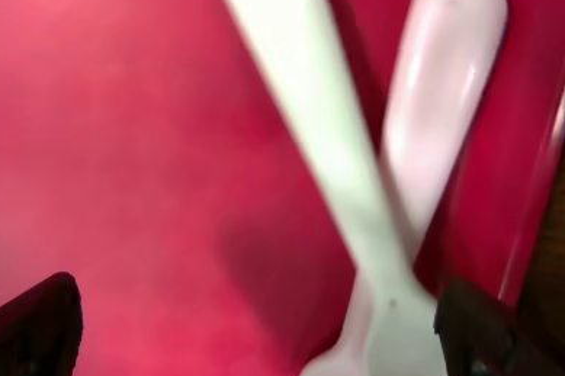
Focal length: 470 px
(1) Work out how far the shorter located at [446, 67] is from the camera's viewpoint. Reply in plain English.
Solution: 11.3 cm or so.
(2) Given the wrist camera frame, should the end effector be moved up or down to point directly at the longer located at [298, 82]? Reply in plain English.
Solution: That's a move up.
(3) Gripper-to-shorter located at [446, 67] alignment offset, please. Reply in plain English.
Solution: I'd say 4.5 cm right and 3.6 cm up.
